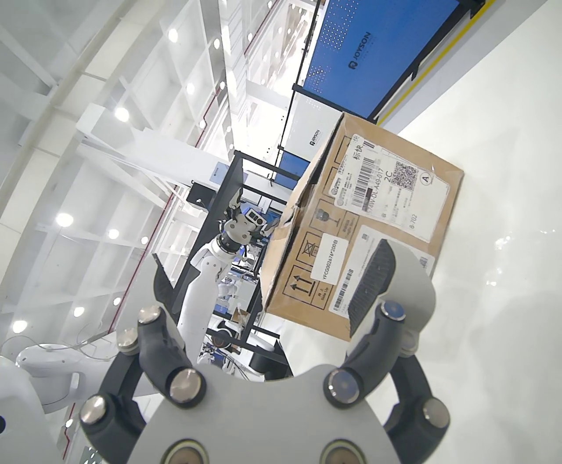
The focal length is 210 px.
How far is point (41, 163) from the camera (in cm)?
233.9
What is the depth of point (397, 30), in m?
1.618
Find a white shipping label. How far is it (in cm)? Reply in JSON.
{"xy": [367, 239], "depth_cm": 22.6}
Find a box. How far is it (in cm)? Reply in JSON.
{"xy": [371, 186], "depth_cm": 22.9}
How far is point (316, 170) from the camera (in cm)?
23.7
